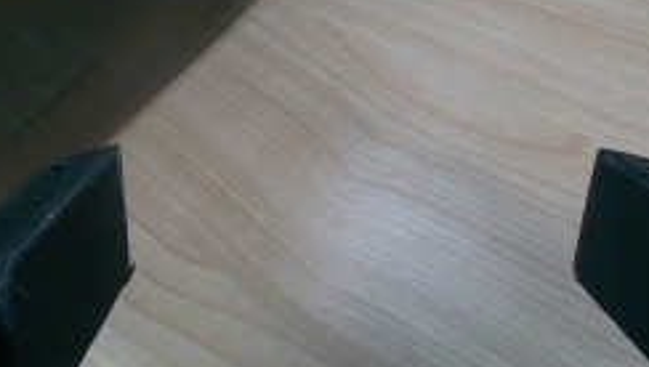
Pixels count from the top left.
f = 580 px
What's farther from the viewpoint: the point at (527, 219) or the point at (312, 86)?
the point at (312, 86)

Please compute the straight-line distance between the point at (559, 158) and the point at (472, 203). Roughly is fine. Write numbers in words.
thirty millimetres

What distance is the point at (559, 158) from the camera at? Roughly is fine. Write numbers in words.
one hundred seventy-two millimetres

